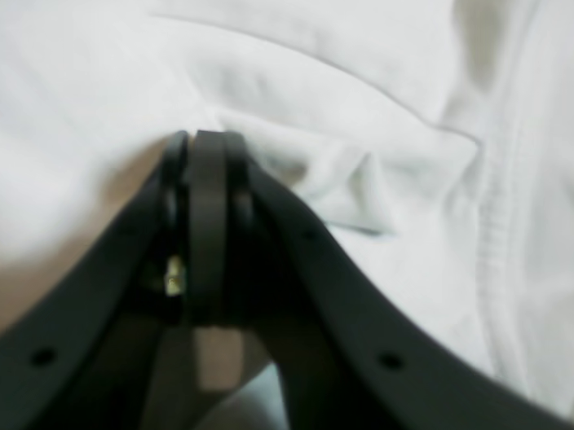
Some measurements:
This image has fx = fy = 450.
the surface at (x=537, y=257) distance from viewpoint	5.7 in
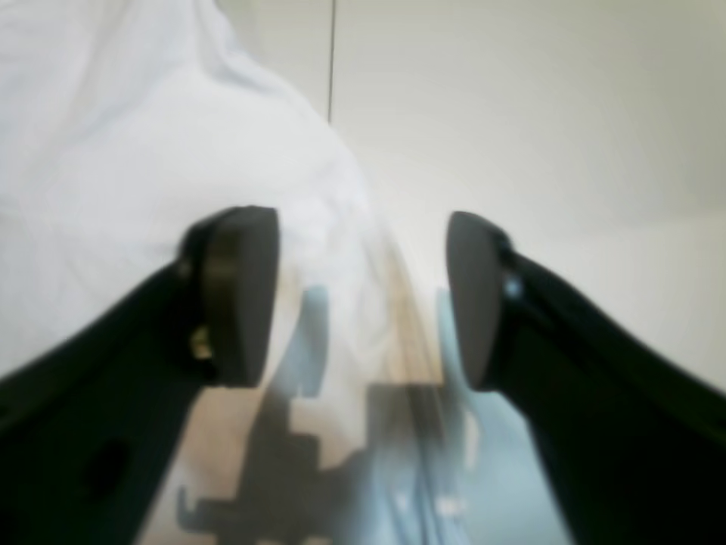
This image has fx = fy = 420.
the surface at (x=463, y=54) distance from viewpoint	7.8 in
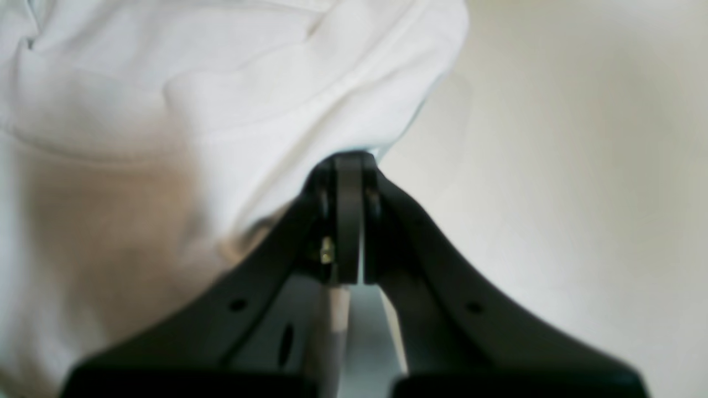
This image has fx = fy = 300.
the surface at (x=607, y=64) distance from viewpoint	6.8 in
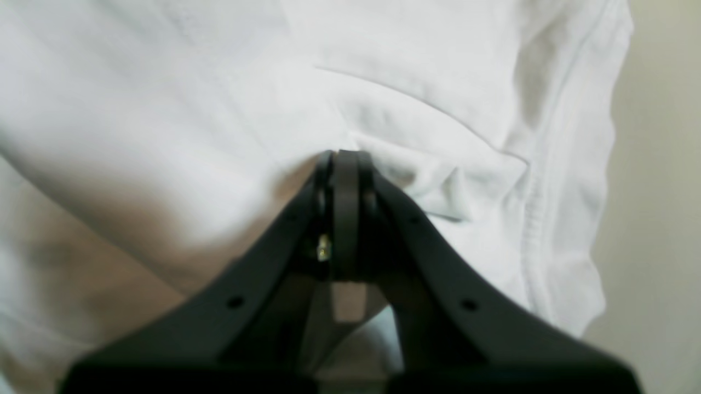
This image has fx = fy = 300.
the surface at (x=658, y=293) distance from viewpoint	7.3 in
